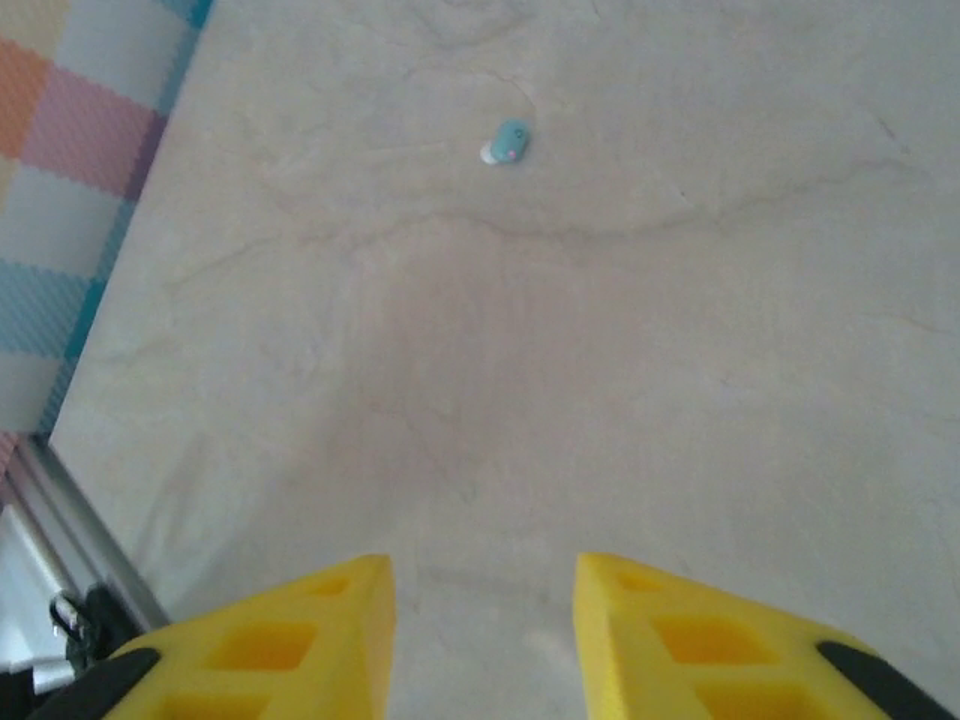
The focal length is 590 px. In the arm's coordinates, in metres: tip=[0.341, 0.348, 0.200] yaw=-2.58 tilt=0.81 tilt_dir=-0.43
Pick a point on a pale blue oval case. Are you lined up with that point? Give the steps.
Pale blue oval case: pixel (507, 146)
Going straight down, the gripper lands at: (698, 516)
Error right in the image ≈ -0.077 m
Error up in the image ≈ 0.188 m
Image right, in the arm's axes = (cos(yaw), sin(yaw)) = (cos(-2.58), sin(-2.58)) = (-0.846, -0.533)
Image up, in the arm's axes = (-sin(yaw), cos(yaw)) = (0.533, -0.846)
Move = error right × image right + error up × image up = -0.077 × (-0.846, -0.533) + 0.188 × (0.533, -0.846) = (0.165, -0.118) m
Target = tip + move = (0.341, 0.348) + (0.165, -0.118) = (0.506, 0.230) m
Distance to move = √(0.165² + (-0.118)²) = 0.203 m
Lined up (within 0.02 m)? 0.203 ≥ 0.02, so no
